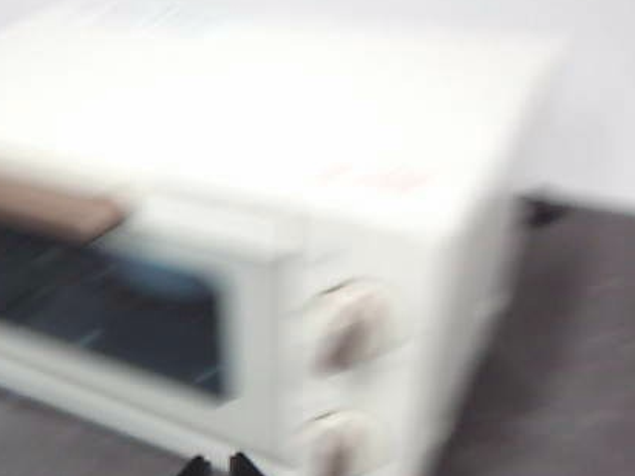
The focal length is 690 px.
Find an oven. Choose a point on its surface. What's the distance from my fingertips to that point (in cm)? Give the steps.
Where the fingertips would meet: at (221, 475), depth: about 12.3 cm
Oven: at (204, 232), depth: about 31.1 cm
Forward = object depth - fingertip depth = 31.1 - 12.3 = 18.8 cm
Right of the fingertips: about -0.6 cm
Down from the fingertips: about -6.4 cm
Straight-line distance = sqrt(forward^2 + right^2 + down^2) = sqrt(18.8^2 + (-0.6)^2 + (-6.4)^2) = 19.9 cm
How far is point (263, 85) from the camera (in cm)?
37.6
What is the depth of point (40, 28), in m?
0.490
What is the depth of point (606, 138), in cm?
60.3
